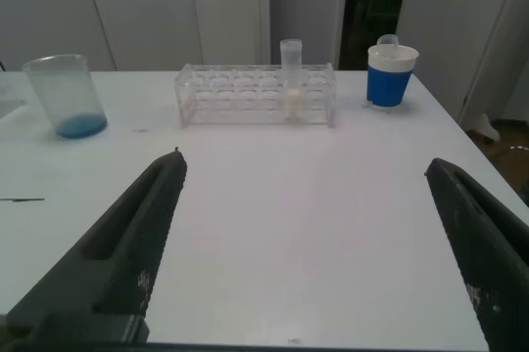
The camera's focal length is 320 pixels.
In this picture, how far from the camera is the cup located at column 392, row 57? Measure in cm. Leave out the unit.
50.1
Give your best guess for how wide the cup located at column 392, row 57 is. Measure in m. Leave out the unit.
0.067
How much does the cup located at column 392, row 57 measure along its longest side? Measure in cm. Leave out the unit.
10.6
